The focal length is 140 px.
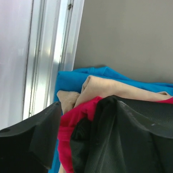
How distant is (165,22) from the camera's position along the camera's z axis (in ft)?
0.714

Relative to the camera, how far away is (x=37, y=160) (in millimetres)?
84

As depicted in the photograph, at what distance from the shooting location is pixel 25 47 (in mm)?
211

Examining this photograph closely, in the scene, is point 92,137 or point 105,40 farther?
point 105,40

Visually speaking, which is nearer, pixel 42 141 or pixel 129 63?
pixel 42 141

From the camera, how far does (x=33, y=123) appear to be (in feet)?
0.290

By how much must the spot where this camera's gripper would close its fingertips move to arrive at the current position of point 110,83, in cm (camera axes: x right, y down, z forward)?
(3.0, -2.3, 3.5)

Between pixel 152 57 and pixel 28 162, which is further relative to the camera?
pixel 152 57

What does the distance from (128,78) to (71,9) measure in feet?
0.434

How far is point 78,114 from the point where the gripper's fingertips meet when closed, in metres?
0.028

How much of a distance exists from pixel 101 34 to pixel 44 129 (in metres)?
0.156

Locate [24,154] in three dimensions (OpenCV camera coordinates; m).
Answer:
(-0.030, 0.033, 0.068)

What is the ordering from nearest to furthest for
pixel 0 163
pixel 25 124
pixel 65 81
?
1. pixel 0 163
2. pixel 25 124
3. pixel 65 81

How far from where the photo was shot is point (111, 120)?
144 millimetres

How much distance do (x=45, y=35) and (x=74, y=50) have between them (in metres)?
0.057

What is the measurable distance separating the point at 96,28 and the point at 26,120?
0.520ft

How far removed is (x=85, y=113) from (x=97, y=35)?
0.370ft

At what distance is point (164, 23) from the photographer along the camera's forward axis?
218mm

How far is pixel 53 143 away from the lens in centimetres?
11.9

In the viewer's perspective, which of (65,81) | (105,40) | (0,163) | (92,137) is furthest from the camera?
(105,40)

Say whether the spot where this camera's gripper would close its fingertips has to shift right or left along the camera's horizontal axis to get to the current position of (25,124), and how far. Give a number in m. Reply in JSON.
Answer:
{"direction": "left", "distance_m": 0.039}

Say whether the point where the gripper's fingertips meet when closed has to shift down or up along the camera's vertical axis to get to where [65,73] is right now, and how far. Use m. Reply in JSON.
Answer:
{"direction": "up", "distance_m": 0.037}

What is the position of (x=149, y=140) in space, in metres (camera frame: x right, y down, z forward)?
(0.030, 0.026, 0.067)

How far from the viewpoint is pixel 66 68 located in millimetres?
208

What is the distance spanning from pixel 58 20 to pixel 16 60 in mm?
84

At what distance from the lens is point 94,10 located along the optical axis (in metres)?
0.193

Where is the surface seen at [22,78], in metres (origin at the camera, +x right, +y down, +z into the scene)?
(-0.103, -0.014, 0.227)
